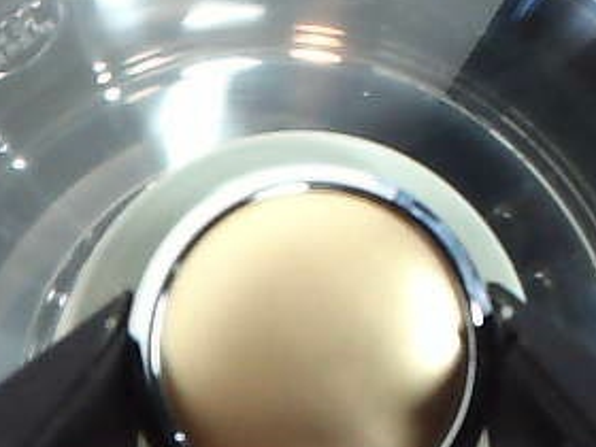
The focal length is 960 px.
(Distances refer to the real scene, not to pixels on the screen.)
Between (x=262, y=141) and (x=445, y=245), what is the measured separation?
1.38 inches

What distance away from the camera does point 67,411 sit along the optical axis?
109 mm

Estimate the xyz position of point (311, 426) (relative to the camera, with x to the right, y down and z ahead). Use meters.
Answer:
(0.002, 0.024, 0.117)

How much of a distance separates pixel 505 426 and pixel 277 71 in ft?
0.40

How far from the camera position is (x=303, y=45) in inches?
9.02

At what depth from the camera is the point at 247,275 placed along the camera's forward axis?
4.73 inches

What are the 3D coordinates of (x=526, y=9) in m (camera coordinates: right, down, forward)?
(0.052, -0.049, 0.217)

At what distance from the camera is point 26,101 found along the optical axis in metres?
0.22

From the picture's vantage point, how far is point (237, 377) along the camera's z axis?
11.8cm

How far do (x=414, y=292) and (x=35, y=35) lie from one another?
0.13 meters

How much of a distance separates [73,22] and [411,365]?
0.13m

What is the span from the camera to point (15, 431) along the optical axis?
3.88 inches

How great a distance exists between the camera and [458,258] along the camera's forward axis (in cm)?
12.2

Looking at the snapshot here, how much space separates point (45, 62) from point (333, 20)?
0.07m

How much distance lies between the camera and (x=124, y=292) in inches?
5.25

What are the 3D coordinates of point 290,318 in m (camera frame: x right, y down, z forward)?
(-0.001, 0.011, 0.119)

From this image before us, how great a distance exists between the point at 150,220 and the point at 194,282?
0.03 metres

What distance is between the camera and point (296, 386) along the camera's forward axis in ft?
0.39
